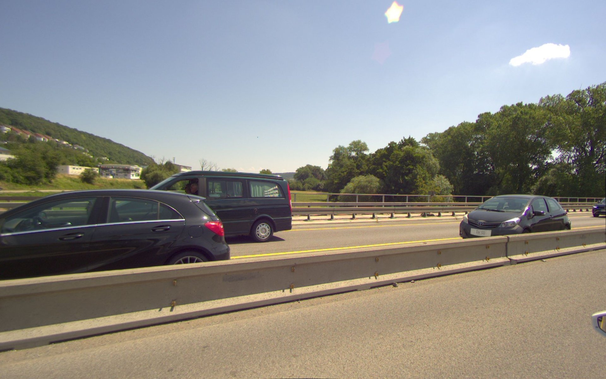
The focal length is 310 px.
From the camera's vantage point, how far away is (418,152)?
233 feet

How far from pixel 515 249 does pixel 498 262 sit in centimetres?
89

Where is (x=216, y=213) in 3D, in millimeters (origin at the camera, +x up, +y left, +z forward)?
(-311, 1328, 4616)

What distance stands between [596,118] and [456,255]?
7198 cm

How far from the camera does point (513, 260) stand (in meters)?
6.87

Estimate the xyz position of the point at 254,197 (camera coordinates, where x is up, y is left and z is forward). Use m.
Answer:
(-0.17, 1.43, 8.80)

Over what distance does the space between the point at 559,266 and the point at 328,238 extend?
5.43m

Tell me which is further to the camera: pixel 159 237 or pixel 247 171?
pixel 247 171

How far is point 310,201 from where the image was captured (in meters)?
14.6

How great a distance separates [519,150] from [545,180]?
38.1 feet

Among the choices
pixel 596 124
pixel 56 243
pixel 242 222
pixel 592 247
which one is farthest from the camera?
pixel 596 124

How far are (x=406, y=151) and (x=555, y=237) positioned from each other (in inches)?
2692

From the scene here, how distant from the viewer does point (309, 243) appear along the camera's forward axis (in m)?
8.37

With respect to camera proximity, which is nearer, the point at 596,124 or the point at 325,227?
the point at 325,227

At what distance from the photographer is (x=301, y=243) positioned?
28.0ft

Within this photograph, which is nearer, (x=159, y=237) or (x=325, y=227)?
(x=159, y=237)

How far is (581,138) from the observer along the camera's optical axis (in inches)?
2555

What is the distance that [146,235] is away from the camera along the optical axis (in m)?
4.03

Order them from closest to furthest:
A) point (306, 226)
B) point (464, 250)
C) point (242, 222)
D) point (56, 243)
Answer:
point (56, 243), point (242, 222), point (464, 250), point (306, 226)

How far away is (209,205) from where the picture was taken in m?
4.56

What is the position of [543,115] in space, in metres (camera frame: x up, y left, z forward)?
(16.69, -54.08, 70.74)

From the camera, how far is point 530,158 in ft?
260

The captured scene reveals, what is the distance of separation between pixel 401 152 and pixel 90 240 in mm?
75122
